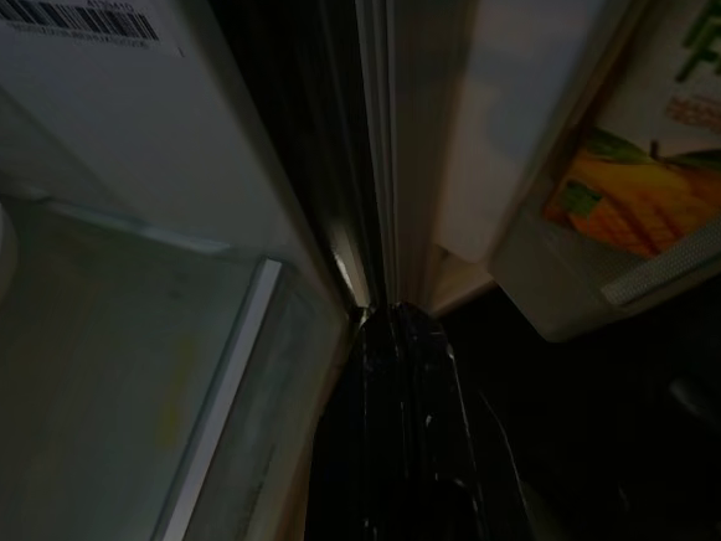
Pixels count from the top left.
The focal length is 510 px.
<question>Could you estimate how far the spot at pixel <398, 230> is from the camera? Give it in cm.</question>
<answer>29.1</answer>
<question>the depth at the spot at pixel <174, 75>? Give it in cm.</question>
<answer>18.4</answer>
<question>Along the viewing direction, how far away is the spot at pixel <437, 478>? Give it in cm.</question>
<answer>6.9</answer>
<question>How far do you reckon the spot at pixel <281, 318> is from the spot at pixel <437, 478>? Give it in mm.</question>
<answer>358</answer>
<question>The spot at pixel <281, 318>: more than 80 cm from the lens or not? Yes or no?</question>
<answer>No.</answer>
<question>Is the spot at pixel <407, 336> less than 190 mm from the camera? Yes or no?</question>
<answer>Yes.</answer>
